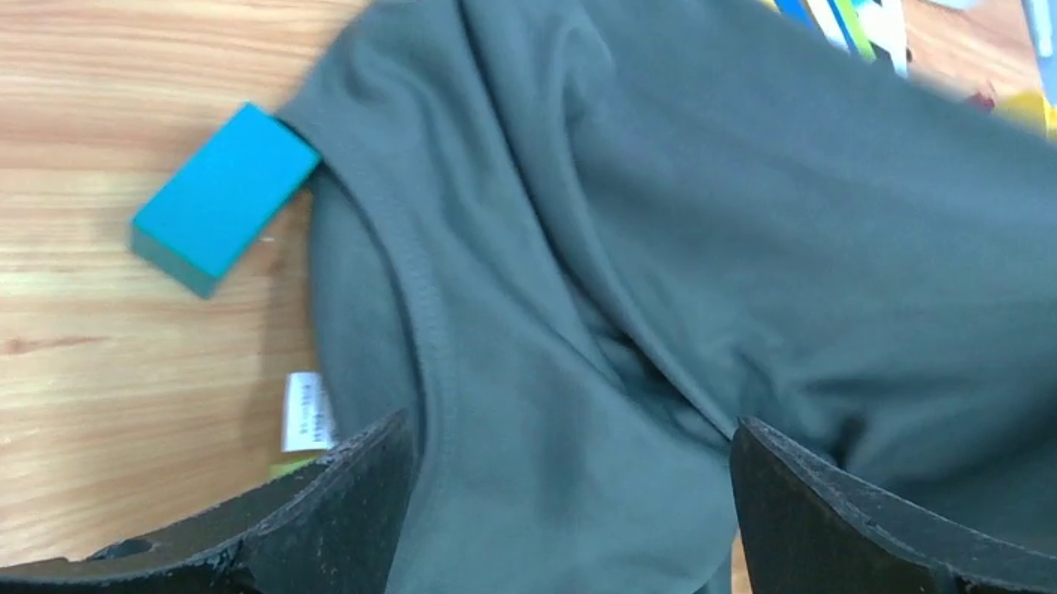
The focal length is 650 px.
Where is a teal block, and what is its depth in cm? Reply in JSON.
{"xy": [203, 218], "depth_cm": 17.5}
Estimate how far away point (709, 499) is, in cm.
25.2
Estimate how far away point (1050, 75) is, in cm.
71.7
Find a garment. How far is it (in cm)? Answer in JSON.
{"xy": [669, 230], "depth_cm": 24.9}
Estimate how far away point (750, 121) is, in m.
0.246
